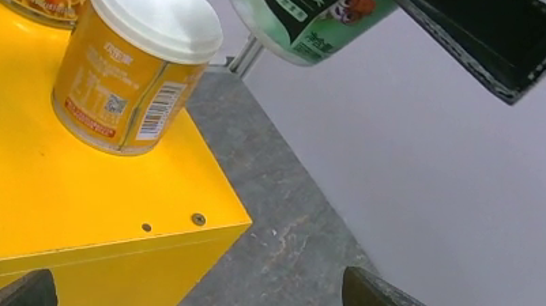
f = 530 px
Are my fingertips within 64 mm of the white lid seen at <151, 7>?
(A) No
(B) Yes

A

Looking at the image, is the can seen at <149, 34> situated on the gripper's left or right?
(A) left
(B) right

A

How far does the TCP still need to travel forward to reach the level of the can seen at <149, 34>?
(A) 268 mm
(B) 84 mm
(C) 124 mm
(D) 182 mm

C

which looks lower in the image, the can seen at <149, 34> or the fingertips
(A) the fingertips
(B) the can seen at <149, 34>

A

